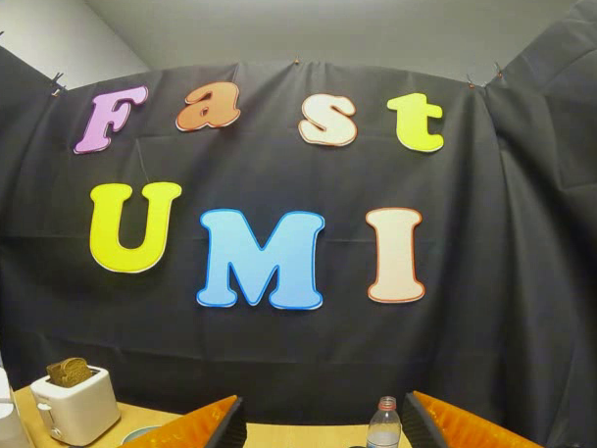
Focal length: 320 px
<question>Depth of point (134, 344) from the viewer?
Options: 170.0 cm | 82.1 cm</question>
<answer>82.1 cm</answer>
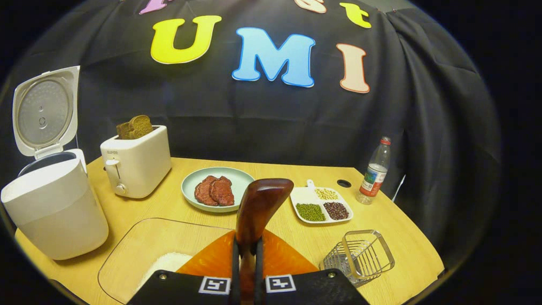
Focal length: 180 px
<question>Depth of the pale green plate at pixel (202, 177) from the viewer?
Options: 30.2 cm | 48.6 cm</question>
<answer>48.6 cm</answer>
